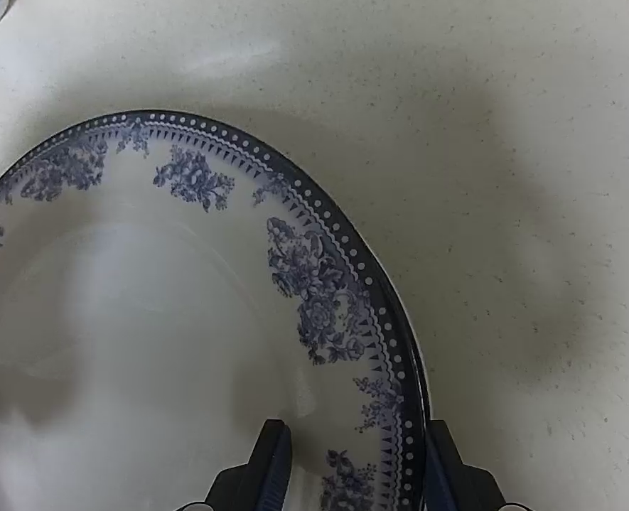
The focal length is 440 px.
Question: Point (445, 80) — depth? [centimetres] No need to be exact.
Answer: Roughly 19 cm.

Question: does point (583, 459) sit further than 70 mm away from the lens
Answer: Yes.

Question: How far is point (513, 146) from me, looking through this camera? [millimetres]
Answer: Roughly 173 mm.

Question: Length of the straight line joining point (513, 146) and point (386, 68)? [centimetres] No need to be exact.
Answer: Roughly 7 cm.

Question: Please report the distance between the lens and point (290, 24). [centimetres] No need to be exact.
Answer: Roughly 20 cm.

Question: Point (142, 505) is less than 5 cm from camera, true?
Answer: No.

